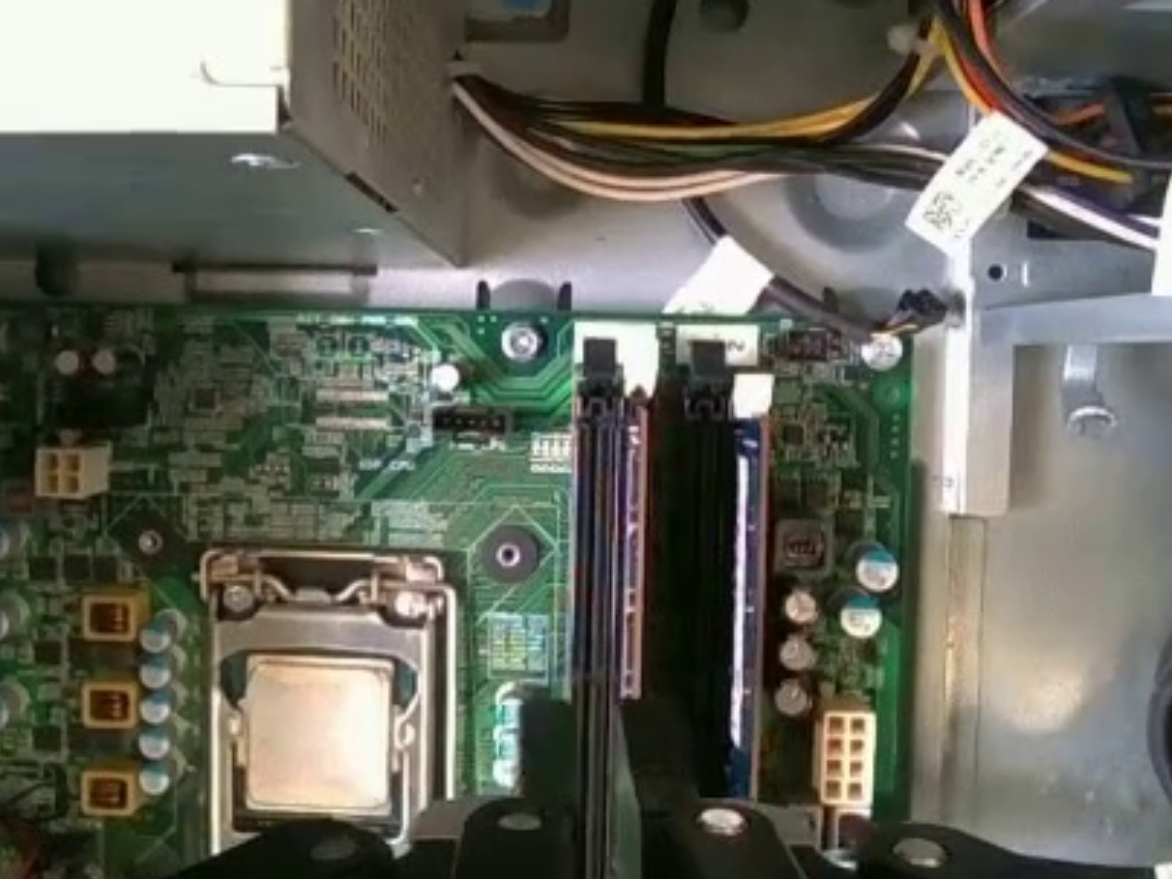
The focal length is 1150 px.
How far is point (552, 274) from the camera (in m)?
0.242
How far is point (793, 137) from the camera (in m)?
0.232
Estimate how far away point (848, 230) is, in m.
0.240
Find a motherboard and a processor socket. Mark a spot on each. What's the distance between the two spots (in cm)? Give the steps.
Motherboard: pixel (105, 590), depth ≈ 23.6 cm
Processor socket: pixel (332, 639), depth ≈ 23.3 cm
Difference in the image plane ≈ 4.8 cm
Depth difference = 23.6 − 23.3 = 0.3 cm
Distance = √(difference in the image plane² + depth difference²) = √(4.8² + 0.3²) = 4.8 cm
